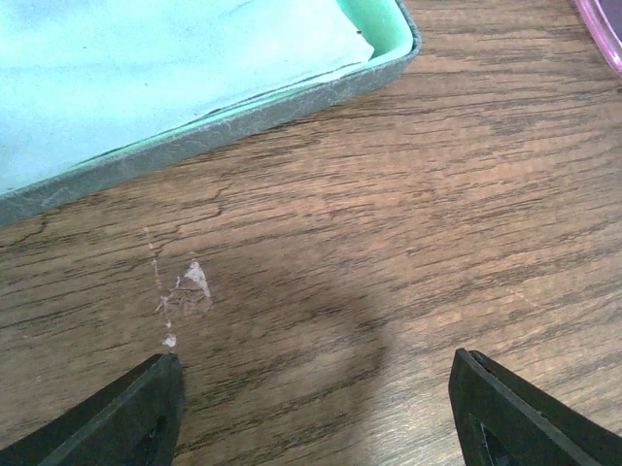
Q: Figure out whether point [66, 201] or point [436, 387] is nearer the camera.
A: point [66, 201]
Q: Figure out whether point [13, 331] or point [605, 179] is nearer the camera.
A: point [13, 331]
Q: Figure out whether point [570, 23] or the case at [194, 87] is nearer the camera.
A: case at [194, 87]
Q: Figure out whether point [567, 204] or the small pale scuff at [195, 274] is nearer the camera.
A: small pale scuff at [195, 274]
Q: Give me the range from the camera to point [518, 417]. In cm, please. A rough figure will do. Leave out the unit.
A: 6
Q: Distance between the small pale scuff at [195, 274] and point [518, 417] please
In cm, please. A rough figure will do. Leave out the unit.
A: 8
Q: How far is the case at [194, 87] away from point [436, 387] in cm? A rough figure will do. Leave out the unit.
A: 12
